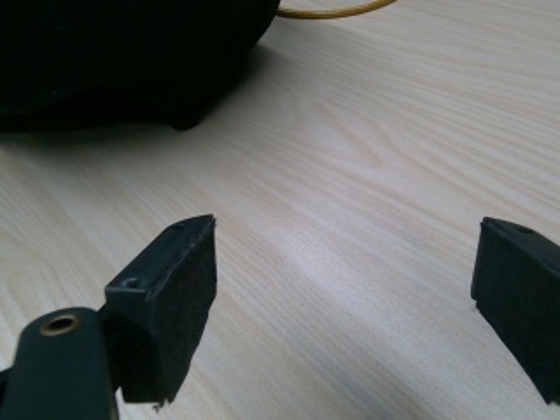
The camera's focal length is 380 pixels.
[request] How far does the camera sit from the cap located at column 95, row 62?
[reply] 6.8 in from the camera.
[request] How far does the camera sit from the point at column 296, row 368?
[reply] 5.8 in from the camera.
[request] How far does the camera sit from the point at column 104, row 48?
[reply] 6.7 in from the camera.
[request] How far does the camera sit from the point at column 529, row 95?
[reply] 8.8 in from the camera.
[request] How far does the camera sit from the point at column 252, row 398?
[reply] 5.6 in from the camera.
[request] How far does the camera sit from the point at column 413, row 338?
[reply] 5.8 in from the camera.
